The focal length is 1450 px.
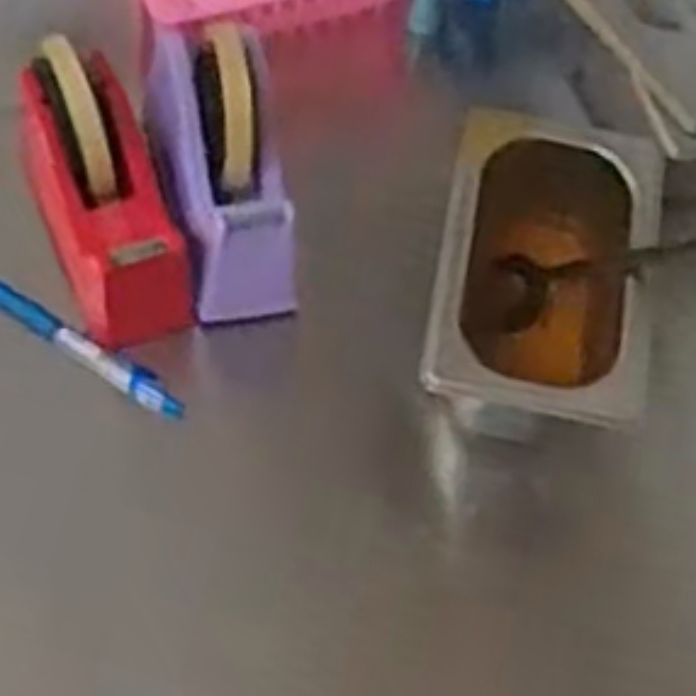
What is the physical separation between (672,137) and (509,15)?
0.626 feet

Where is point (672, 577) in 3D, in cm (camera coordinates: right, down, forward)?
(20.3, 14.4, 91.5)

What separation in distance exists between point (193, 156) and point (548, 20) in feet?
0.901

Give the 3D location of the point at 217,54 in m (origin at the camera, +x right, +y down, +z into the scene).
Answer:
(-0.072, -0.161, 0.792)

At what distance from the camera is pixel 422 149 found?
96.1 cm

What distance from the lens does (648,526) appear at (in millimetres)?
915

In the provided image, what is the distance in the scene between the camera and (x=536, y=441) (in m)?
0.807

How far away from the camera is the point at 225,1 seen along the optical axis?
0.890 meters

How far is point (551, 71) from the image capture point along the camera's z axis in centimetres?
94.0

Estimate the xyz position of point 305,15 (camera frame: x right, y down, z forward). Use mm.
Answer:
(-27, -210, 914)

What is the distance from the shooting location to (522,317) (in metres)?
0.799

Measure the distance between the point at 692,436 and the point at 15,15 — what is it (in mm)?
486

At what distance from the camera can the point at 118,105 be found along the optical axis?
80.8 cm

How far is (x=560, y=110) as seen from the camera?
94.0 cm

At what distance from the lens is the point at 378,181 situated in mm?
968

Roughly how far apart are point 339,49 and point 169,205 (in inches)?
7.61
